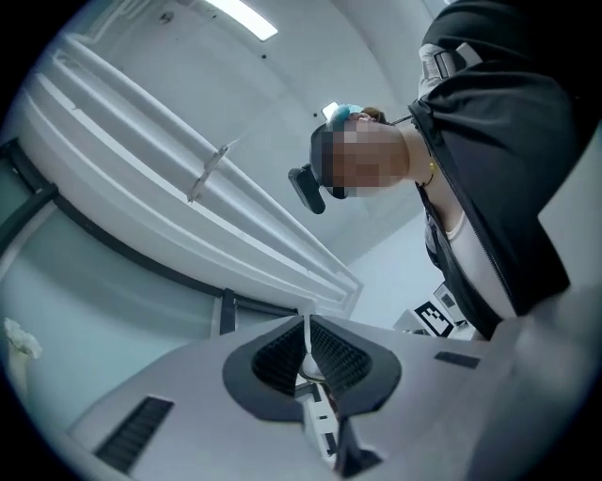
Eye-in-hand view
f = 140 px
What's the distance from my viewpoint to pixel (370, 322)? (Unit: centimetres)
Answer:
Approx. 188.9cm
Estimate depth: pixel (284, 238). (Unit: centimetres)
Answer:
Approx. 120.4cm
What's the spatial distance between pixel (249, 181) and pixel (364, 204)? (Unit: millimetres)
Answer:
Approx. 2452mm
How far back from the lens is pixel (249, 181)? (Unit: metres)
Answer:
Approx. 0.809m
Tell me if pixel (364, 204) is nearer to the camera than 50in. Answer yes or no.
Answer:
No
